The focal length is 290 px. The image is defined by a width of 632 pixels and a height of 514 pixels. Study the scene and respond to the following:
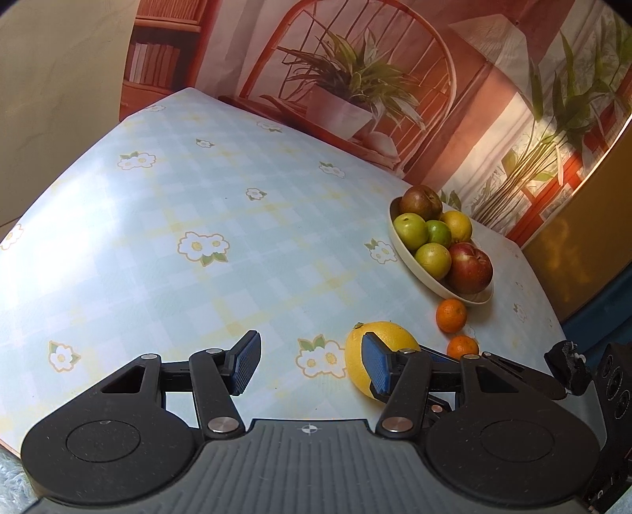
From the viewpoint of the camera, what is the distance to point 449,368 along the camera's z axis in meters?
0.092

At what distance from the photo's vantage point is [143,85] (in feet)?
1.642

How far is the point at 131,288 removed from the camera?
191mm

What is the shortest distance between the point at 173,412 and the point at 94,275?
0.119m

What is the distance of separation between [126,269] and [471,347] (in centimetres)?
32.1

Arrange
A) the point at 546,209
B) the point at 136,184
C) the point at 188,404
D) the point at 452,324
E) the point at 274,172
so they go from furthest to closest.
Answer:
the point at 546,209, the point at 274,172, the point at 452,324, the point at 136,184, the point at 188,404

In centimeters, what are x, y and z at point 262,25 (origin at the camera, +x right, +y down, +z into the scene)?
(-9.3, -47.0, 43.0)

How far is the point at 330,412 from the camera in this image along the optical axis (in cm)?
19.6

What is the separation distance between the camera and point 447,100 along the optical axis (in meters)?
0.509

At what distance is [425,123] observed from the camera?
1.827 feet

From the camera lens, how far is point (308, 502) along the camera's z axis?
0.128 ft

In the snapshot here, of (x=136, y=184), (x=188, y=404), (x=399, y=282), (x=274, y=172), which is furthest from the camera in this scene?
(x=274, y=172)

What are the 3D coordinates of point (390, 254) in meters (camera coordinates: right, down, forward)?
(0.098, -0.016, 0.353)

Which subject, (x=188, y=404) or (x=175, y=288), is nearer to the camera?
(x=188, y=404)

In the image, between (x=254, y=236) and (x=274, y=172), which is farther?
(x=274, y=172)

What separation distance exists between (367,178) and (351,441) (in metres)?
0.460

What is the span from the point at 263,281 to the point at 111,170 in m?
0.207

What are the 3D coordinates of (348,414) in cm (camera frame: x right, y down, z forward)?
(2.8, 10.9, 19.9)

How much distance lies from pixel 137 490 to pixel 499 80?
750 mm

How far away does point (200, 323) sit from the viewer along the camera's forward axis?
0.200m

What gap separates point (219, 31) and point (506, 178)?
0.761 meters

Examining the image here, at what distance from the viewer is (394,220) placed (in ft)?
1.220

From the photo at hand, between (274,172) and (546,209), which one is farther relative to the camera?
(546,209)
